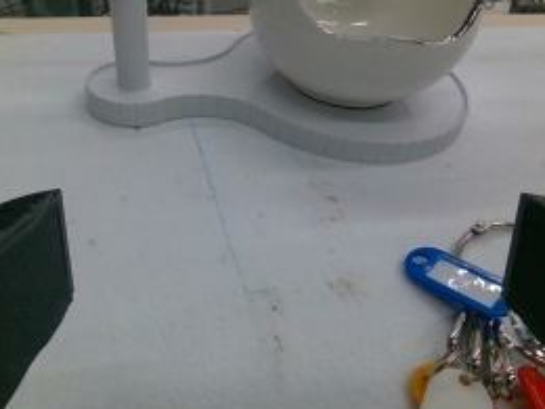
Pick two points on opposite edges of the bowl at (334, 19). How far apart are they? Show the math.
Real size ≈ 12.1 cm
Opposite edges: (252, 19), (481, 19)
Size in the image = 481 - 252 = 229 px
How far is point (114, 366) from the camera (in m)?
0.162
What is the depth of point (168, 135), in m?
0.266
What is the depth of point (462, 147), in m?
0.286
